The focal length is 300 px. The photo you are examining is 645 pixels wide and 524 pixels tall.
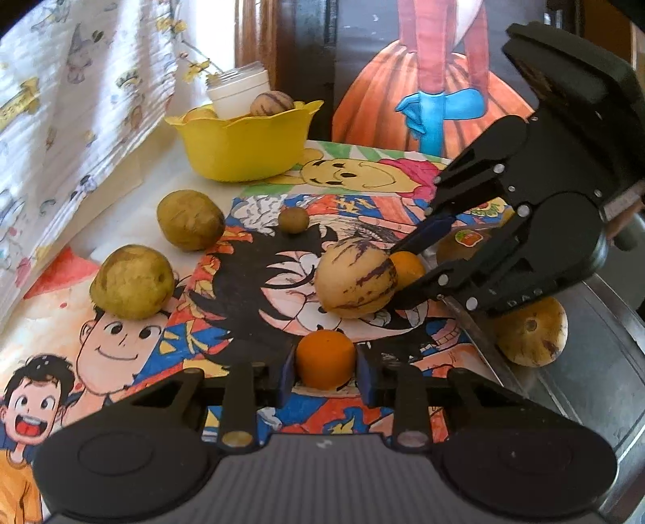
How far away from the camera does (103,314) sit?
184mm

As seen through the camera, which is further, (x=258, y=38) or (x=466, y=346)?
(x=258, y=38)

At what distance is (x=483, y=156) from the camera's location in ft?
0.537

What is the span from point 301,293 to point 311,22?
0.683 m

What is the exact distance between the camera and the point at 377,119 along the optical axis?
67.1 centimetres

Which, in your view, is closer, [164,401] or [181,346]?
[164,401]

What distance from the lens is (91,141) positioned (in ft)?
0.648

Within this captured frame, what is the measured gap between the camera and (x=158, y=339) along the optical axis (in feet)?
0.559

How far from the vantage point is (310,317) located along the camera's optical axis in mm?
196

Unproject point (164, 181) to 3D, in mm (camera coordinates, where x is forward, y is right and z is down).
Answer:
(364, -228, -138)

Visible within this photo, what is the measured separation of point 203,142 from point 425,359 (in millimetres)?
330

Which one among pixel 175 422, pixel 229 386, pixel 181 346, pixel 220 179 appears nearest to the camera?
pixel 175 422

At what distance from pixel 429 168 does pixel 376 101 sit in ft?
1.020

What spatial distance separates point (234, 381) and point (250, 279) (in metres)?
0.141

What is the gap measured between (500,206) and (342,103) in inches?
20.17

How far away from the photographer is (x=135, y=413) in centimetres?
5.9

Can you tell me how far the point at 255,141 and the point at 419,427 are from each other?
335 mm

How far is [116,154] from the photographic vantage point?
236 mm

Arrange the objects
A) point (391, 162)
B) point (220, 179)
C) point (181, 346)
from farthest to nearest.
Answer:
point (391, 162)
point (220, 179)
point (181, 346)

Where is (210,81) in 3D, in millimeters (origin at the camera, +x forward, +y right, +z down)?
(300, -147, -253)

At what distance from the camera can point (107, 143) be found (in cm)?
21.9

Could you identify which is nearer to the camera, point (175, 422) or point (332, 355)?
point (175, 422)

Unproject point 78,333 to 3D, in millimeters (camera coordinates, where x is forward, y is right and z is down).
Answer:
(165, -186, 41)
